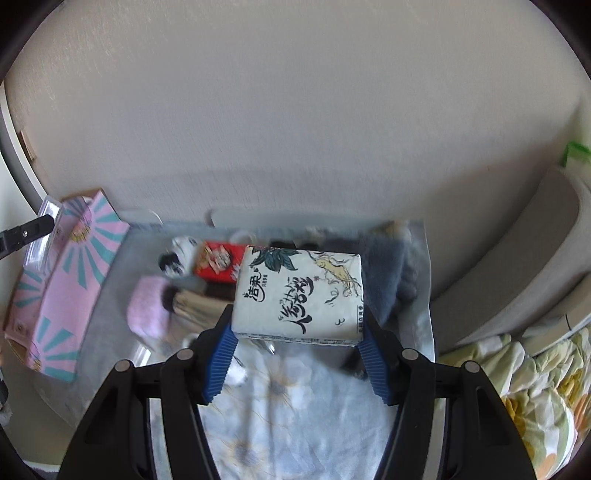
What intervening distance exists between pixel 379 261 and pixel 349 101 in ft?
0.53

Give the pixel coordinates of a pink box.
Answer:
(63,288)

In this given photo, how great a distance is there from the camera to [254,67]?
0.15 m

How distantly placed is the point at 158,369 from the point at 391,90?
261 mm

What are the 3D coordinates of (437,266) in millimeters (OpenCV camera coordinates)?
(274, 31, 370)

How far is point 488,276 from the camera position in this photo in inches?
10.89

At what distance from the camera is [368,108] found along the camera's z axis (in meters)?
0.18

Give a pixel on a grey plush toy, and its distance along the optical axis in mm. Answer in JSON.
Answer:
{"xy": [392, 281], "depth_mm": 214}

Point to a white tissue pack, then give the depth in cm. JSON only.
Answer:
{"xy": [299, 295], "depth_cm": 10.2}

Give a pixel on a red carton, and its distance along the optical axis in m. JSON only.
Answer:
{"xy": [218, 262], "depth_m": 0.264}

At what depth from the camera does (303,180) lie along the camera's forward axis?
0.874 feet

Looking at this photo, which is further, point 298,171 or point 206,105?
point 298,171

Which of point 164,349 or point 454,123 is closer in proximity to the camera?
point 454,123

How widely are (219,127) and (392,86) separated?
0.18 meters

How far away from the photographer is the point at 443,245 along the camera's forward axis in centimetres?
32.6

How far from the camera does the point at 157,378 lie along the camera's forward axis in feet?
0.21

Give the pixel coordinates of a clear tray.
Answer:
(42, 237)

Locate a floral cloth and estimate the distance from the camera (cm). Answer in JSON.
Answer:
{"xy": [296, 406], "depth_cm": 19.6}

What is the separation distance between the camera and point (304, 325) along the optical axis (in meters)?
0.10

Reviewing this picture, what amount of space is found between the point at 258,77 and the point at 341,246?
0.660ft

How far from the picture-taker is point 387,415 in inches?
7.30

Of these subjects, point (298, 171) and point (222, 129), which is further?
point (298, 171)

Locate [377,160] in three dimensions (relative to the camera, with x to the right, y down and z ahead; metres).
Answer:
(0.093, -0.101, 0.230)
